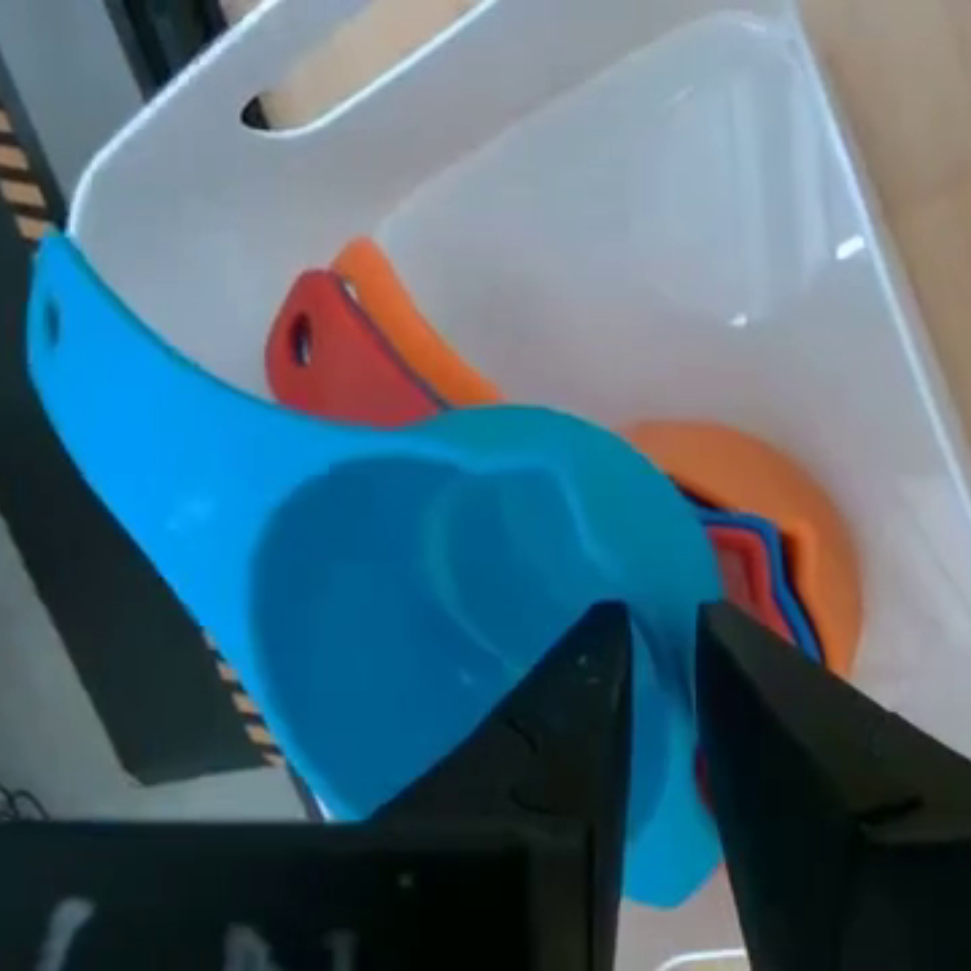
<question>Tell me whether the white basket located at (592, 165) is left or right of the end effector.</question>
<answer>left</answer>
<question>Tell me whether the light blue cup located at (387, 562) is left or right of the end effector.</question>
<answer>left</answer>
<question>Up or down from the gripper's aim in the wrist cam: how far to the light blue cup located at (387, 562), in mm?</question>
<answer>5 up</answer>
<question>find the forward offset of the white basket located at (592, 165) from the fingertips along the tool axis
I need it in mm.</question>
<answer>111</answer>
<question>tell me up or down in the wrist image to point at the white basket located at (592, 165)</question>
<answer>up</answer>
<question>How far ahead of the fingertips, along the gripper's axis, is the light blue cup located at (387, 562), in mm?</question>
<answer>15</answer>
